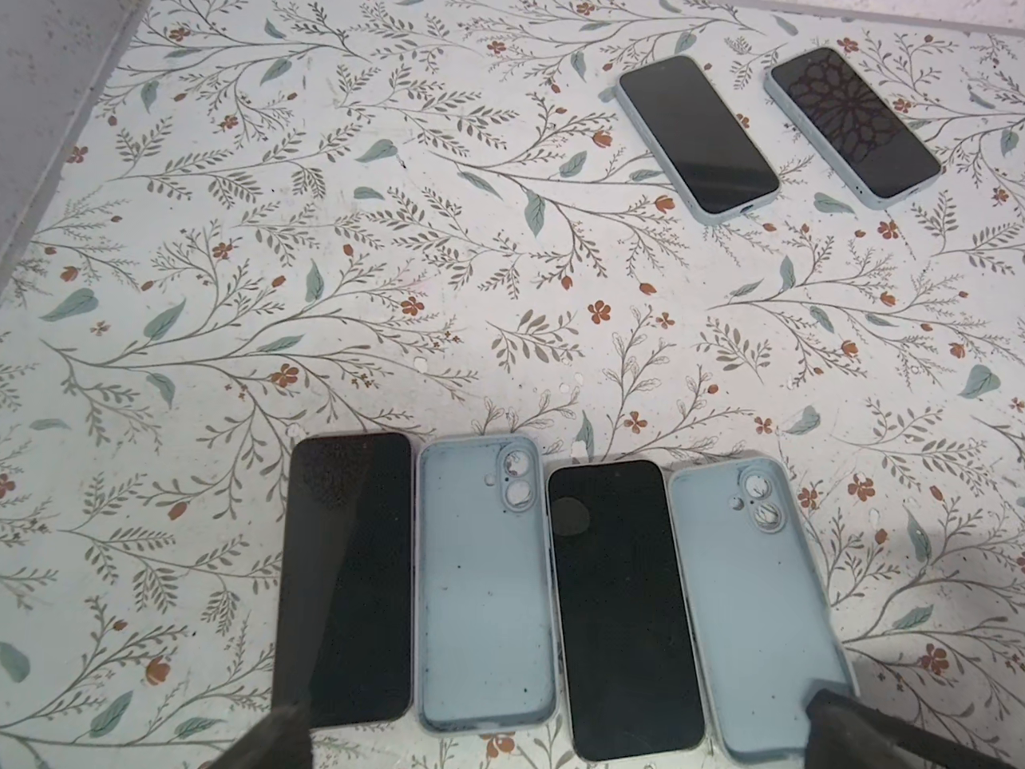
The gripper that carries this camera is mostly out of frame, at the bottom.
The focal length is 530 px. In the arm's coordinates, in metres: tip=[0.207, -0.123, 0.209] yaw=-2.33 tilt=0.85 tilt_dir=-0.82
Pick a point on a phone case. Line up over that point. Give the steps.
Phone case: at (772, 655)
Going straight down, the gripper lands at: (529, 689)
Offset right in the image ≈ 0.135 m
Offset up in the image ≈ 0.015 m
Image right, in the arm's axes = (cos(yaw), sin(yaw)) = (cos(-2.33), sin(-2.33)) = (-0.688, -0.725)
Image up, in the arm's axes = (-sin(yaw), cos(yaw)) = (0.725, -0.688)
Move = offset right × image right + offset up × image up = 0.135 × (-0.688, -0.725) + 0.015 × (0.725, -0.688) = (-0.082, -0.108) m
Goal = tip + move = (0.207, -0.123) + (-0.082, -0.108) = (0.125, -0.231) m
Length of the move = √((-0.082)² + (-0.108)²) = 0.136 m
Lined up to begin with (within 0.02 m)? 0.136 ≥ 0.02, so no
